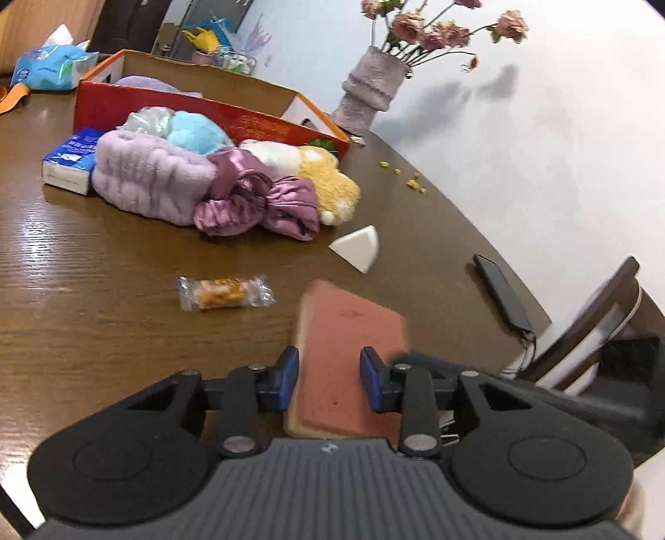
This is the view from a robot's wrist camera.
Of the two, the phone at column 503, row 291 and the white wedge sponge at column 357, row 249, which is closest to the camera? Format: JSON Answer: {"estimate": "white wedge sponge"}
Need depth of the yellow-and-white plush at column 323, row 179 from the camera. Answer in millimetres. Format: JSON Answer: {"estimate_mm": 303}
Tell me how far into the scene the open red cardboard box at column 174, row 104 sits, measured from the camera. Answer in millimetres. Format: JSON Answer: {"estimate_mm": 239}
